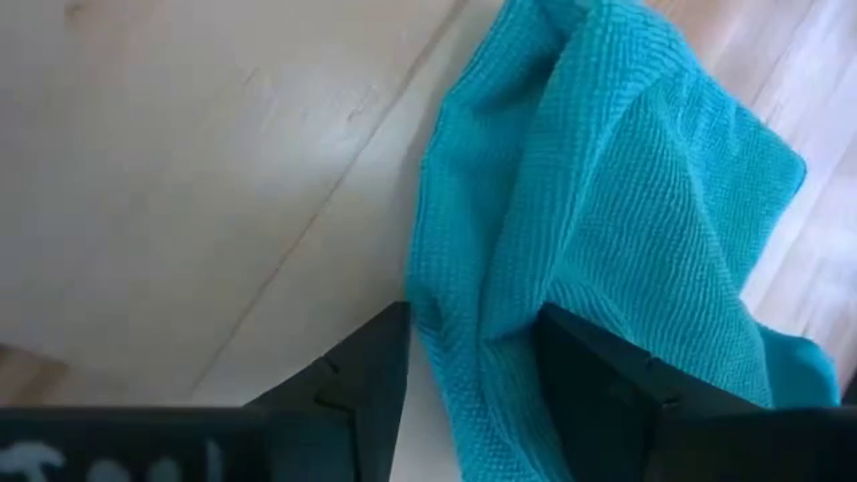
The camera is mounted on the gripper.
In which direction and by how much should the end effector translate sideways to align with the turquoise towel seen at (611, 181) in cm? Answer in JSON. Count right as positive.
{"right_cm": 3.6}
what's the forward distance to the turquoise towel from the fingertips along the gripper's axis
[cm] Answer in JSON.
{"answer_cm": 1.3}
